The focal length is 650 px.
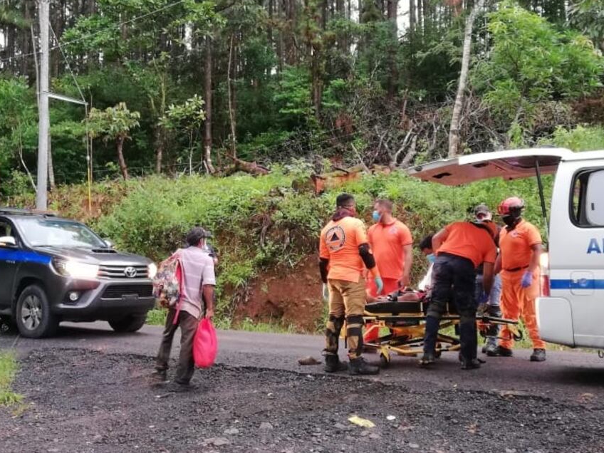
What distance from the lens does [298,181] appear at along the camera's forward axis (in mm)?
16316

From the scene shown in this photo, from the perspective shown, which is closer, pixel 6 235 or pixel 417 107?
pixel 6 235

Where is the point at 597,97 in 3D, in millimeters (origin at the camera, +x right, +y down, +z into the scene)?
(8918, -3906, 19075)

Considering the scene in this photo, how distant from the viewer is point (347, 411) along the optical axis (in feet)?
17.7

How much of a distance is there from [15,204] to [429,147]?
50.0ft

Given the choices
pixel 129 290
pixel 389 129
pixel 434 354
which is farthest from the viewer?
pixel 389 129

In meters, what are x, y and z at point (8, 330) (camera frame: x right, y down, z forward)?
(-4.86, 1.72, 11.13)

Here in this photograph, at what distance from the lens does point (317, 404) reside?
224 inches

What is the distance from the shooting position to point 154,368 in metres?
7.58

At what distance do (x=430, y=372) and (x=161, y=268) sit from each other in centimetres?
299

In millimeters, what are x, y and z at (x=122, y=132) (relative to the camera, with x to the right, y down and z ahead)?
(-6468, -3385, 23823)

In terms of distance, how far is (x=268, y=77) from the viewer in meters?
31.1

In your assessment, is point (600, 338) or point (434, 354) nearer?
point (600, 338)

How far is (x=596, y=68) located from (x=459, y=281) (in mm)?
11011

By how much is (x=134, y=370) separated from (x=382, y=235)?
3378 mm

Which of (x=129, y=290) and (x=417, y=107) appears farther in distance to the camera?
(x=417, y=107)

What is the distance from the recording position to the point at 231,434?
499cm

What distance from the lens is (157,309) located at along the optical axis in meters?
13.7

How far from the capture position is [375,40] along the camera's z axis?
27488 millimetres

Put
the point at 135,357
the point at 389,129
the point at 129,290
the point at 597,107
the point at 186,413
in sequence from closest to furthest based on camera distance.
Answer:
the point at 186,413 < the point at 135,357 < the point at 129,290 < the point at 597,107 < the point at 389,129

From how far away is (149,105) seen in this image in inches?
1138

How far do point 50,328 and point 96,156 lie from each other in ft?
72.3

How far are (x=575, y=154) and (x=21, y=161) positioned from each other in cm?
2371
